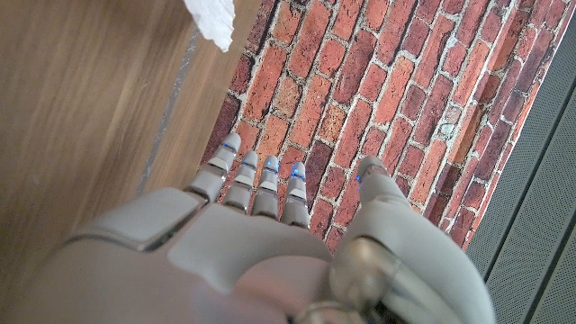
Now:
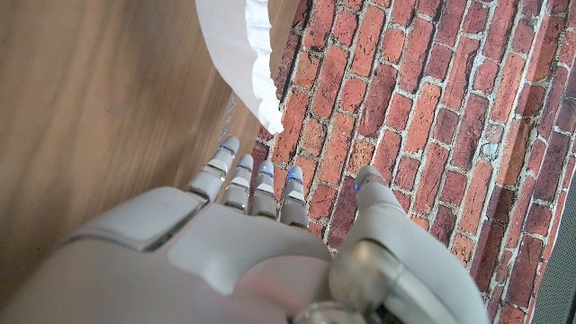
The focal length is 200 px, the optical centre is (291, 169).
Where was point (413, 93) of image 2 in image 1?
[388, 65]
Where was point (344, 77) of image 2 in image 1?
[324, 38]
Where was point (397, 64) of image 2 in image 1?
[377, 32]
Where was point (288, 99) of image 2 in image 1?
[265, 52]
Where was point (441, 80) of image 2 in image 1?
[415, 56]
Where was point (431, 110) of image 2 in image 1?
[402, 85]
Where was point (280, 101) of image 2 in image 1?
[256, 53]
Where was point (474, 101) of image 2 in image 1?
[441, 81]
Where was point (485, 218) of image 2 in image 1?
[433, 190]
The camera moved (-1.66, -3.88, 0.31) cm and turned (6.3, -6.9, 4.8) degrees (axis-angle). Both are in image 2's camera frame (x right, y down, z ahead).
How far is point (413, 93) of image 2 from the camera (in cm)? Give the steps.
Match in image 1: (388, 65)
Lens distortion: small, but non-square pixels can throw off triangulation
Depth: about 54.3 cm
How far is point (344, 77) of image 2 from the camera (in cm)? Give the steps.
Match in image 1: (324, 38)
Lens distortion: small, but non-square pixels can throw off triangulation
Depth: about 53.9 cm
